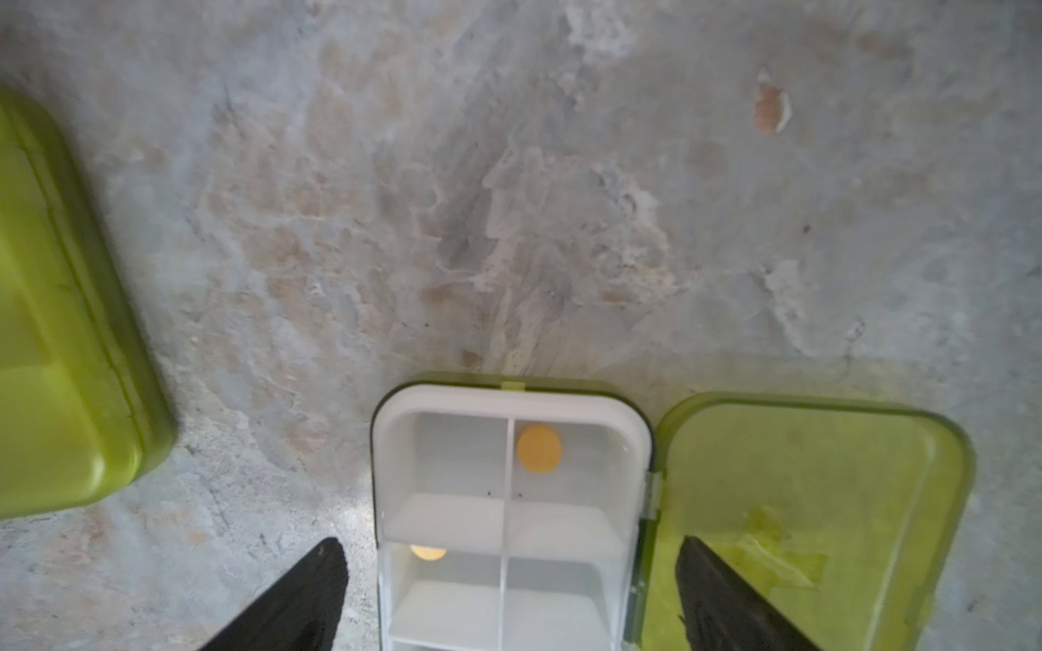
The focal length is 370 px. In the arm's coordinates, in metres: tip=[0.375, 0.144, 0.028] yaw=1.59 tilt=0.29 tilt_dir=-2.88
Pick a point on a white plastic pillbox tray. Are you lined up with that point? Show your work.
White plastic pillbox tray: at (526, 586)
Where the gripper would land: (511, 517)
Offset right in the picture ~ 0.006 m
Offset up in the picture ~ -0.022 m
Picture right, in the arm's axes = (cos(yaw), sin(yaw)) = (cos(1.59), sin(1.59)) = (-0.019, 1.000)
Picture up, in the arm's axes = (-sin(yaw), cos(yaw)) = (-1.000, -0.019)
Move = offset right * picture right + offset up * picture up = 0.006 * (-0.019, 1.000) + (-0.022) * (-1.000, -0.019) = (0.022, 0.006) m
Goal = tip + move = (0.375, 0.144) + (0.022, 0.006) = (0.397, 0.150) m
Distance to move = sqrt(0.022**2 + 0.006**2) = 0.023 m
Lined up (within 0.02 m)? 0.023 >= 0.02, so no
